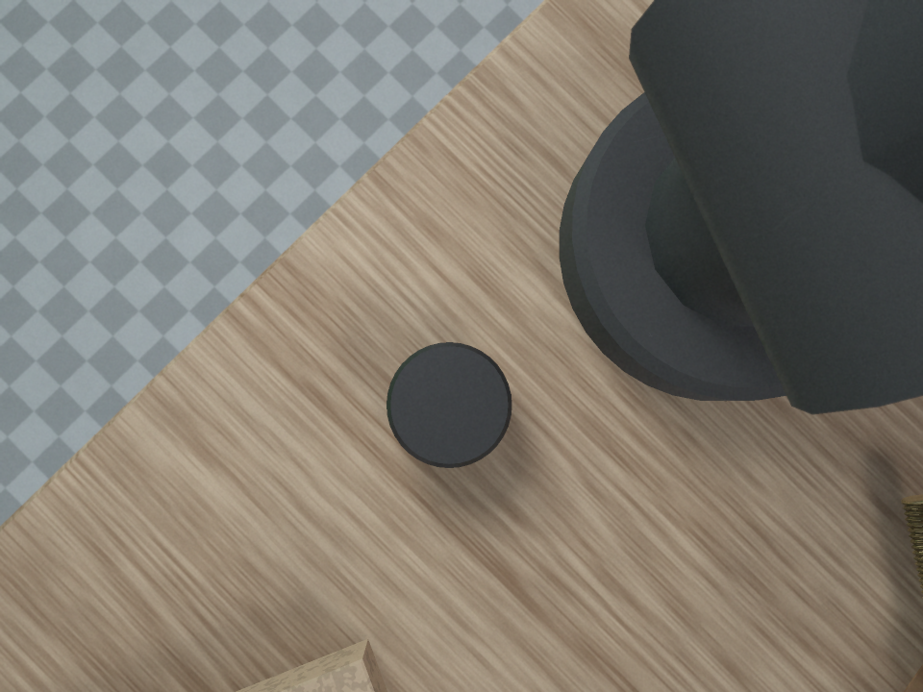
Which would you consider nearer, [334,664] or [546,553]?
[334,664]

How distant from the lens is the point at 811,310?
0.499 feet

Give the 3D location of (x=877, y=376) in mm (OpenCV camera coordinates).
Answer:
(76, 6, 145)

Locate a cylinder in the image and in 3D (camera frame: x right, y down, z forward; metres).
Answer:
[449, 405], at (-0.004, 0.019, 0.253)

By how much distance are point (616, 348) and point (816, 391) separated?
9.8cm

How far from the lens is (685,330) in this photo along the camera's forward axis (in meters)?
0.247

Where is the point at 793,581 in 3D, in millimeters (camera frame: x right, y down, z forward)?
(117, 83, 277)

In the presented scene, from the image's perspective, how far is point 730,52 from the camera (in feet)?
0.484

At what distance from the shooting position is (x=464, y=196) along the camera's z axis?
28.4cm

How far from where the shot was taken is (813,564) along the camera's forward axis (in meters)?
0.278

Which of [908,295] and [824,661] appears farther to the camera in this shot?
[824,661]

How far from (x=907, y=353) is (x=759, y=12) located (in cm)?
6.7

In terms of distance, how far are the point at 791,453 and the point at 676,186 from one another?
0.118m

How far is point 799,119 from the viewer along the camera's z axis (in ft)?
0.466

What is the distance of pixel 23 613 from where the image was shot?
0.267m

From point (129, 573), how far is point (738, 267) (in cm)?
22.1

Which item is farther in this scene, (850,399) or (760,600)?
(760,600)

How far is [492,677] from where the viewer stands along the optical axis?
0.271 m
